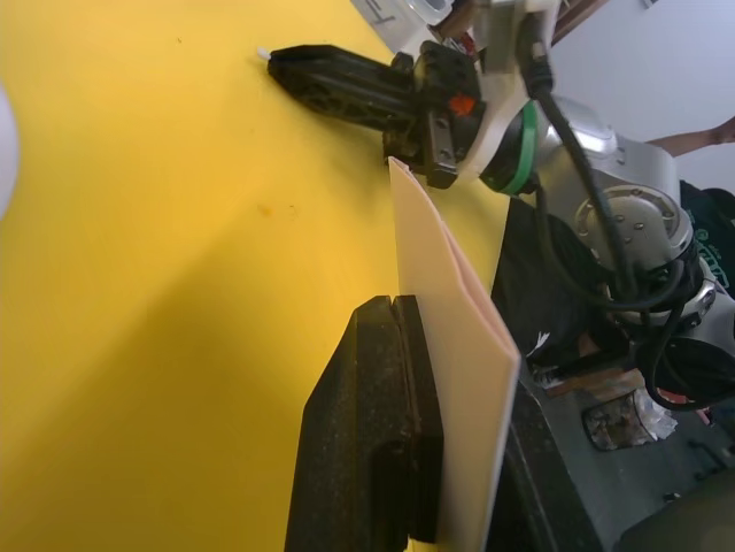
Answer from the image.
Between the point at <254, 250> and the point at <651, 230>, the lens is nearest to the point at <254, 250>.
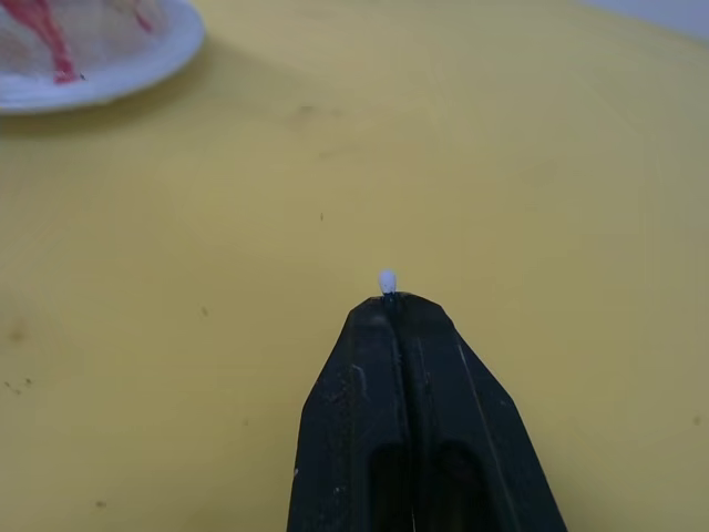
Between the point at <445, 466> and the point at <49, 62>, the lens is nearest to the point at <445, 466>.
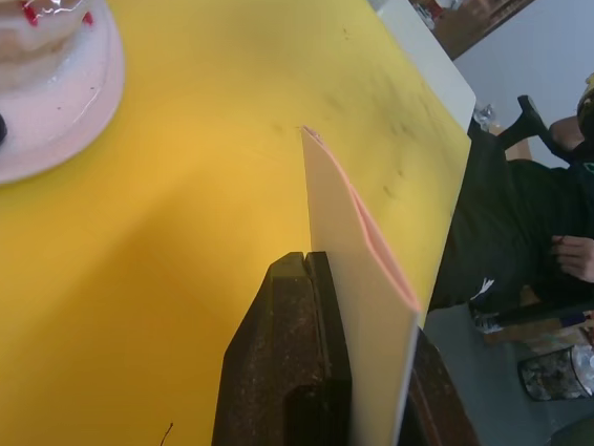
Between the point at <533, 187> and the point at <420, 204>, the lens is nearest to the point at <420, 204>.
